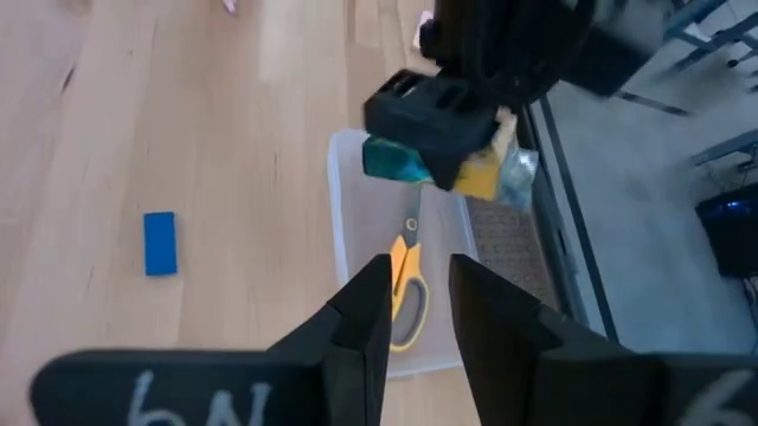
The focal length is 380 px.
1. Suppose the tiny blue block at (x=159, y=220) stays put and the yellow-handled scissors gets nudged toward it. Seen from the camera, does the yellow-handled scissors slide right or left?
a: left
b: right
a: left
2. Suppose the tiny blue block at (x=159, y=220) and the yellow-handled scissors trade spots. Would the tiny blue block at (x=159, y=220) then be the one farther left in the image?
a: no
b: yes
a: no
